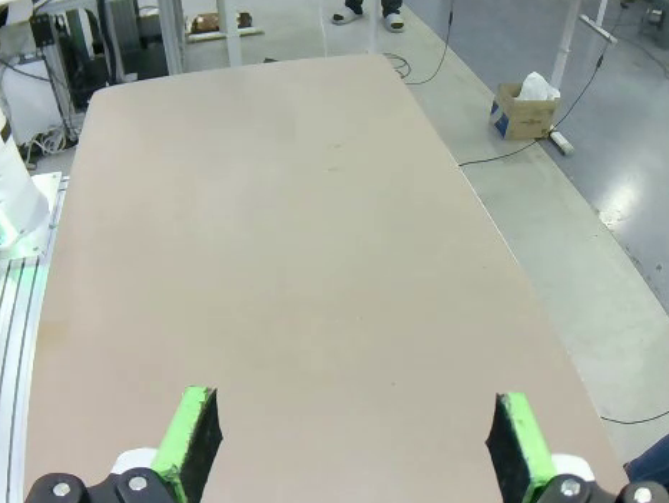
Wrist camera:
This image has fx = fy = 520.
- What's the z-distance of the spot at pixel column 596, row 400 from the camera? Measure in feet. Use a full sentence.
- Looking through the camera, the spot at pixel column 596, row 400 is about 4.8 feet away.
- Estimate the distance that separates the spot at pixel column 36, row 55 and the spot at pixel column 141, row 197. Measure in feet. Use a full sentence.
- The distance from the spot at pixel column 36, row 55 to the spot at pixel column 141, row 197 is 6.5 feet.
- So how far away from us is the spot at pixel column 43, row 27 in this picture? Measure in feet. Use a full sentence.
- From the viewpoint of this photo, the spot at pixel column 43, row 27 is 6.5 feet away.
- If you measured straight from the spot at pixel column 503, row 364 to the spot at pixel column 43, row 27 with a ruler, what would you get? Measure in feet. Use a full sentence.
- The distance separating the spot at pixel column 503, row 364 and the spot at pixel column 43, row 27 is roughly 7.9 feet.
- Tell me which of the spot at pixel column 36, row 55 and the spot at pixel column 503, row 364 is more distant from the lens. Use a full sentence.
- Out of the spot at pixel column 36, row 55 and the spot at pixel column 503, row 364, the one further from the camera is the spot at pixel column 36, row 55.
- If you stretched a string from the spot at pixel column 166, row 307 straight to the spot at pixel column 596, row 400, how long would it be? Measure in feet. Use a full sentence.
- Measured point to point, the spot at pixel column 166, row 307 and the spot at pixel column 596, row 400 are 4.7 feet apart.
